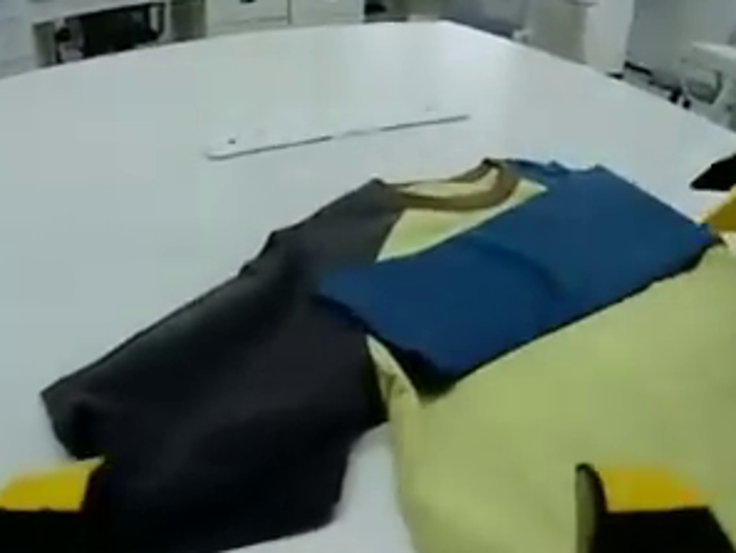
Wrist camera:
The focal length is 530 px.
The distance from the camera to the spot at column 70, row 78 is 0.72 metres.
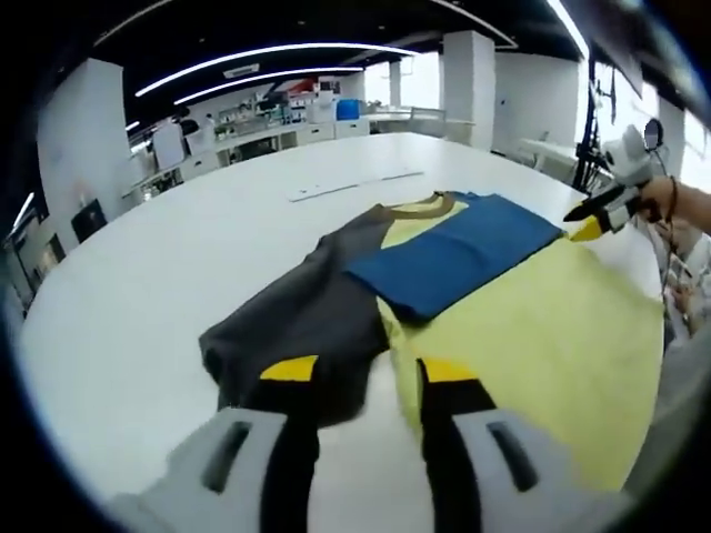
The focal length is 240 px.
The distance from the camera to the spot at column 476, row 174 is 0.49 metres.
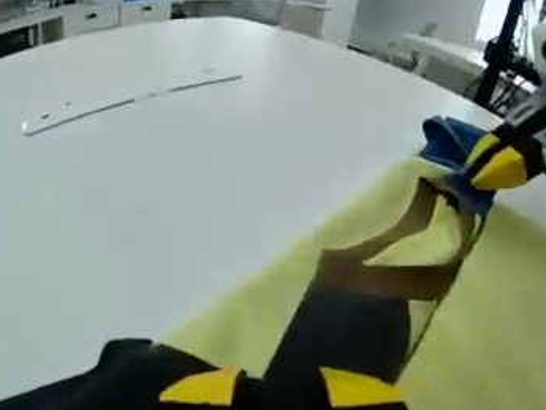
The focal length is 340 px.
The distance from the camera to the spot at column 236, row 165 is 0.26 metres.
